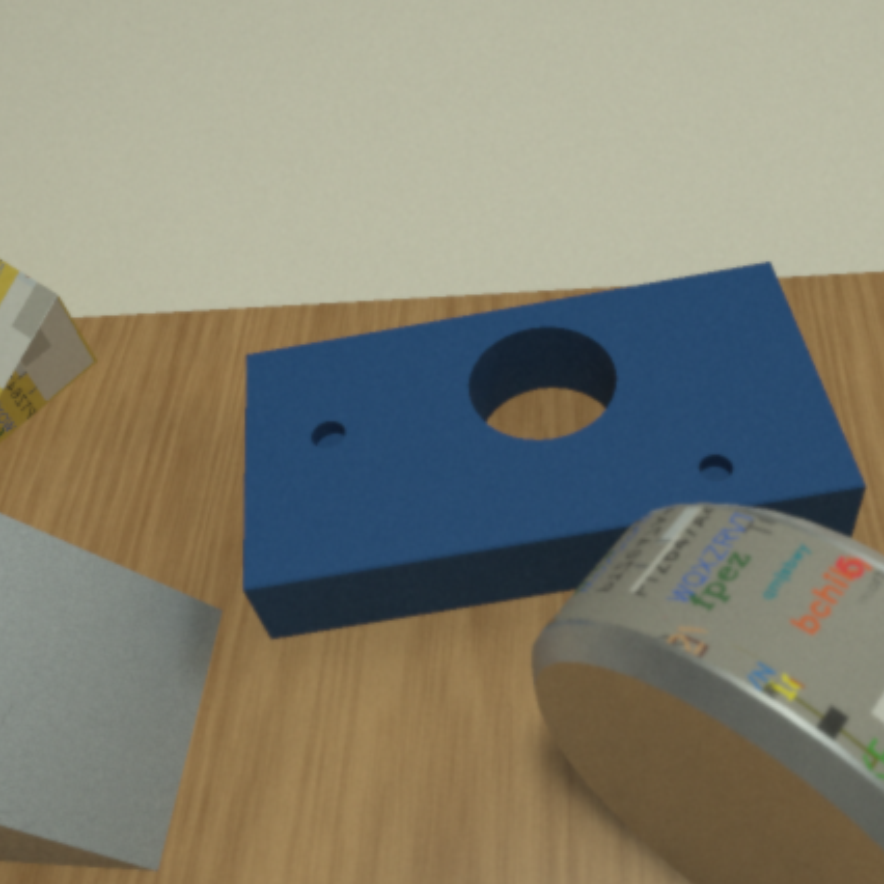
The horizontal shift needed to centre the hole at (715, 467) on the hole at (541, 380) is 5 cm.
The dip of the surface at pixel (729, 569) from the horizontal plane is 21°.
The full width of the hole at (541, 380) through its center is 4 cm.
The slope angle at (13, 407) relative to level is 90°.
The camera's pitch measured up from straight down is 39°.
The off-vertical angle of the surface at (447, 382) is 90°.
